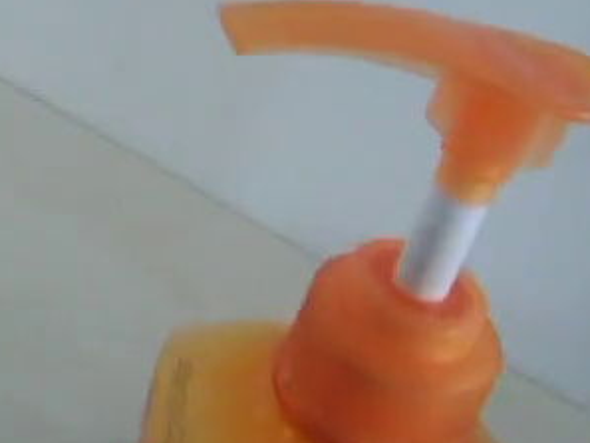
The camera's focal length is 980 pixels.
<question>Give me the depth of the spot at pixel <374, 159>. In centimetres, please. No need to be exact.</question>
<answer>58 cm</answer>
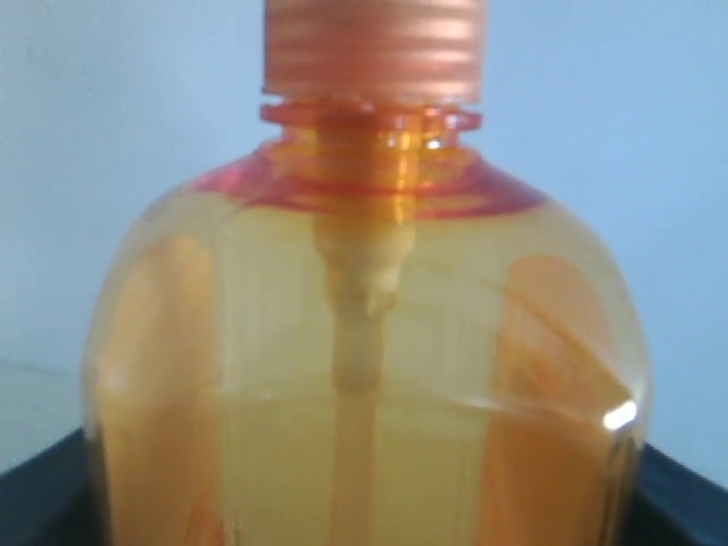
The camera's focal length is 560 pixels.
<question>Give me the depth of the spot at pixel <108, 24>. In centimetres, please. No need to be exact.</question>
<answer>43 cm</answer>
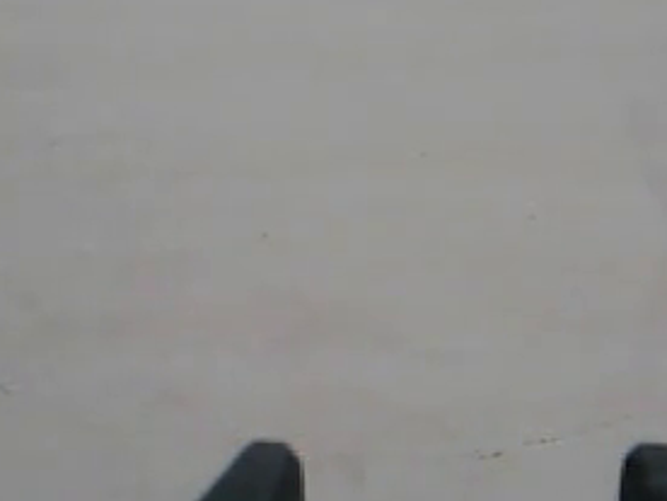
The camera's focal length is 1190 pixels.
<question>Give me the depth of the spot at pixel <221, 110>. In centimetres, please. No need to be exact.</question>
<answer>52 cm</answer>
